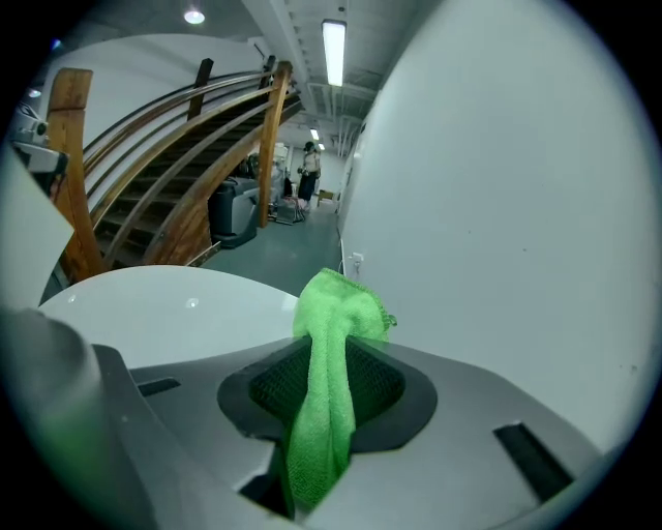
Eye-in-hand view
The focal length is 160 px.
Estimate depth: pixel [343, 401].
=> 0.093 meters
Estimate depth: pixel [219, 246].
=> 1.422 meters
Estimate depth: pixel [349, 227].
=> 1.705 meters
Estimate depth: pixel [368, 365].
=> 0.082 meters
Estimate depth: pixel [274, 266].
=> 1.529 meters
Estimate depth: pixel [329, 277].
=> 0.132 meters
